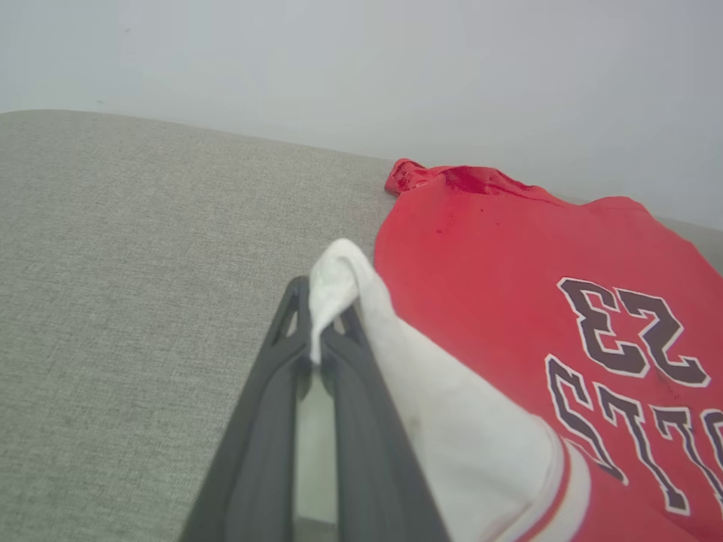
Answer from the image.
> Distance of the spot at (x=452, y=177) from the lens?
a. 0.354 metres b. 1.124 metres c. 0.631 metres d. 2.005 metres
a.
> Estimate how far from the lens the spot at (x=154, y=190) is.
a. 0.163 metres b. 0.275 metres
b.
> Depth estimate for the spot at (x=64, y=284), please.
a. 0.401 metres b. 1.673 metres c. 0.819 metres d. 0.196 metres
d.
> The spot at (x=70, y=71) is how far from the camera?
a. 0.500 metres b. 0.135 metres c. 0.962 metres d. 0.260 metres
a.
